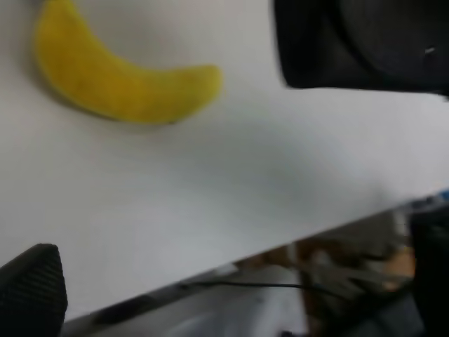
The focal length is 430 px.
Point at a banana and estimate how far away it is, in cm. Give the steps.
Position in the image: (116, 89)
Opposite edges: (35, 35), (198, 109)
Span in pixels = sqrt((198 - 35)^2 + (109 - 35)^2) = 179 px
Physical span ≈ 14.3 cm
Depth = focal length * physical span / span in pixels = 430 * 14.3 / 179 = 34.4 cm
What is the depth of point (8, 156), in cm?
33.4
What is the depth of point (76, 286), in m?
0.35
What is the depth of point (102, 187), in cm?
37.1
